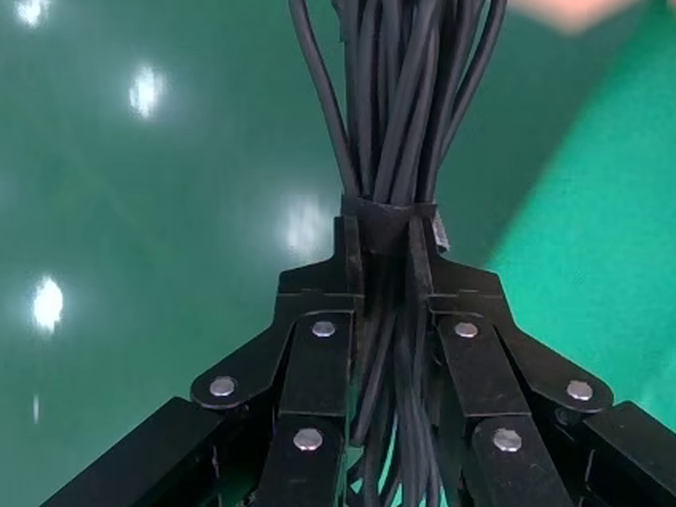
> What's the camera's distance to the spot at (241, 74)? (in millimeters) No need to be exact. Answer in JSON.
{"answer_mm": 489}
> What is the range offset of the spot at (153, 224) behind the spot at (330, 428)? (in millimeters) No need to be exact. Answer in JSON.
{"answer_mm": 439}
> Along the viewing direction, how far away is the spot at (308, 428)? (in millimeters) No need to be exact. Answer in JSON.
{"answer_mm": 99}
